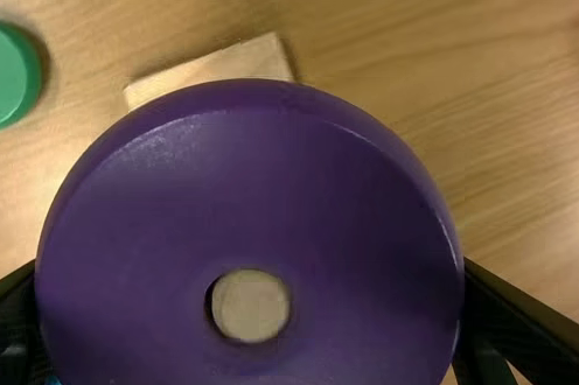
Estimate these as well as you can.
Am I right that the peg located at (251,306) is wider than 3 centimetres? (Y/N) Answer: N
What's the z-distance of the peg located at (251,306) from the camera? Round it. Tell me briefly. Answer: The z-distance from the camera to the peg located at (251,306) is 8 centimetres.
